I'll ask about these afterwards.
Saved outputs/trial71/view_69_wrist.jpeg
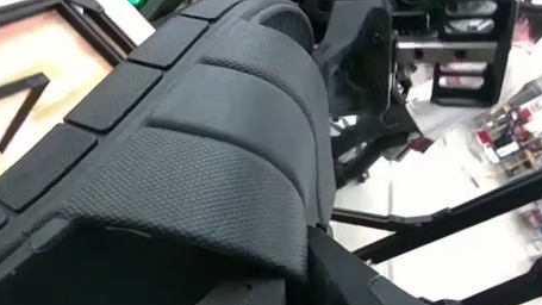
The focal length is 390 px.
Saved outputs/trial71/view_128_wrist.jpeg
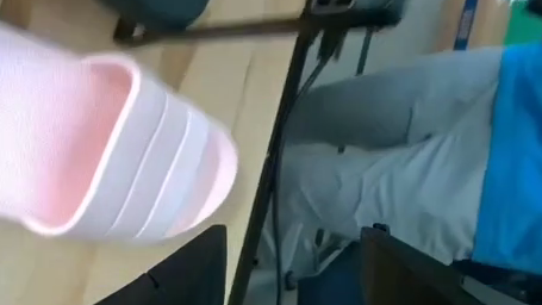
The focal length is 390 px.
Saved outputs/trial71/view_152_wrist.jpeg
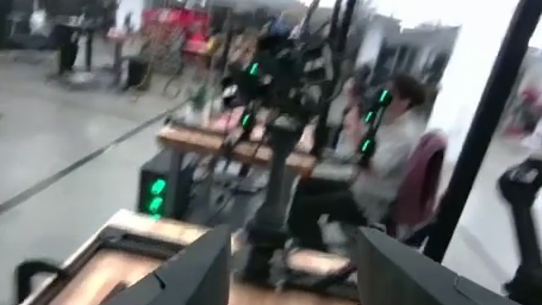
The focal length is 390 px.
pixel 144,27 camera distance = 555 centimetres
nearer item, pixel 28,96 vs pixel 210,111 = pixel 210,111
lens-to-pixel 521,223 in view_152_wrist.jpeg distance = 94 centimetres
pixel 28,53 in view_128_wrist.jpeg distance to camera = 19 centimetres
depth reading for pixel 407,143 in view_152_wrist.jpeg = 225 centimetres
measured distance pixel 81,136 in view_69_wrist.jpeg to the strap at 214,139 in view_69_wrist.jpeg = 3 centimetres
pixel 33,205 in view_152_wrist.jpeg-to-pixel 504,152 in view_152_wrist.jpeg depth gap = 208 centimetres
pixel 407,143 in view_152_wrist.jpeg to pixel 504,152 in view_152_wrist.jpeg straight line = 319 centimetres
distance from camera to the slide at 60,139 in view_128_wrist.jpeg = 20 centimetres
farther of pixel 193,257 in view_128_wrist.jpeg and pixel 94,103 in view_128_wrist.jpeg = pixel 94,103 in view_128_wrist.jpeg
